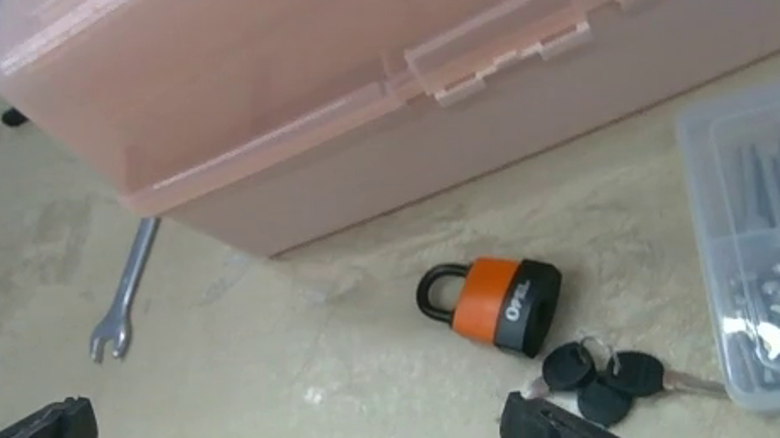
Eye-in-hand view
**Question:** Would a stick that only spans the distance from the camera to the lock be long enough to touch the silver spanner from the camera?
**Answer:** no

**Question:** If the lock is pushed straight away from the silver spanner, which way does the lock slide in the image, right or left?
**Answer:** right

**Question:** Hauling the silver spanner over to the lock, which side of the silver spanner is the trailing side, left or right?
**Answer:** left

